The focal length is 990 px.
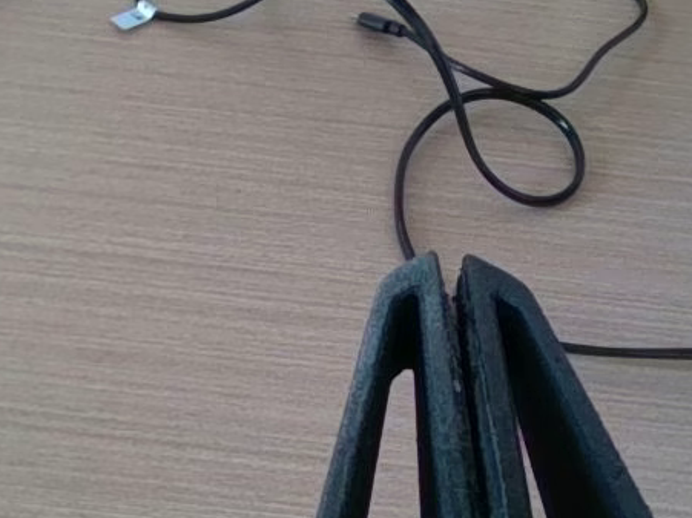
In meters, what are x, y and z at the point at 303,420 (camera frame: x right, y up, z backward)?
(-0.013, -0.050, -0.301)

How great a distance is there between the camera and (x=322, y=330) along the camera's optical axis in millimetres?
323

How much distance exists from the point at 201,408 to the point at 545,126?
0.182 meters

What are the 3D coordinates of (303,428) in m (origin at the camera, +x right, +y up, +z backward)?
(-0.013, -0.052, -0.299)

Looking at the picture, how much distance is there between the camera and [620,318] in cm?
33.5

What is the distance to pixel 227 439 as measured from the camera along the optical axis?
0.969 feet

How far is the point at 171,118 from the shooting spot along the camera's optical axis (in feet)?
1.259

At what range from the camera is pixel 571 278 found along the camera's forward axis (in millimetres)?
345

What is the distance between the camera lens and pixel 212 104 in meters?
0.390

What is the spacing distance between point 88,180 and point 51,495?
126 millimetres

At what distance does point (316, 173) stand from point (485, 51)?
10.4cm

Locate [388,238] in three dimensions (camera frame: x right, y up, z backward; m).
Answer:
(0.015, 0.007, -0.351)

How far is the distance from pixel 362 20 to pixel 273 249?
0.127 m

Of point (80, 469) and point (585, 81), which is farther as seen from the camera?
point (585, 81)

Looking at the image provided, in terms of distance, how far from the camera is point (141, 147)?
1.223 feet

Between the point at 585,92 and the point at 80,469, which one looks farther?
the point at 585,92

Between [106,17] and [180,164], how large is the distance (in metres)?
0.092

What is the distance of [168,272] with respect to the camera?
0.335m

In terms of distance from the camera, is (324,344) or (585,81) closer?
(324,344)

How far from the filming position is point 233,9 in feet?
1.385

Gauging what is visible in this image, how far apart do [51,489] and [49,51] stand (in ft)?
0.646
